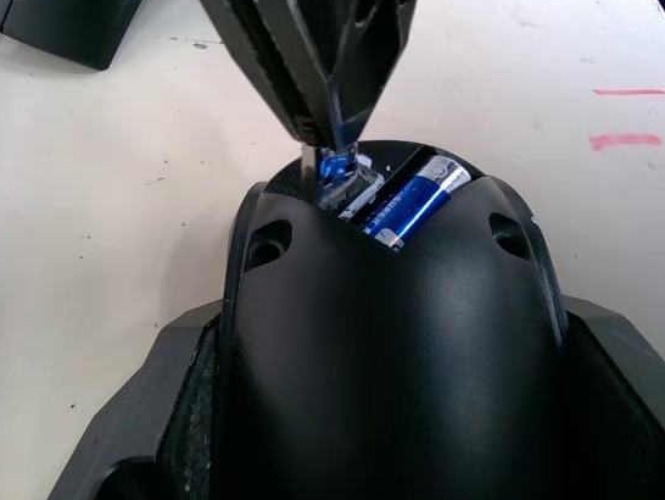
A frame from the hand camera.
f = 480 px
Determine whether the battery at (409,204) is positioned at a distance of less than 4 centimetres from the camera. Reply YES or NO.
NO
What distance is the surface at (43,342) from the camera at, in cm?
10.2 centimetres
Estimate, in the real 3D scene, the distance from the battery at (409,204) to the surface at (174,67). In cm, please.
9.9 centimetres
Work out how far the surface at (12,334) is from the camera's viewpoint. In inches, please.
4.1 inches
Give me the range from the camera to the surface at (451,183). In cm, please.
9.3 centimetres
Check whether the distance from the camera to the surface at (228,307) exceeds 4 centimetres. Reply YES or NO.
YES
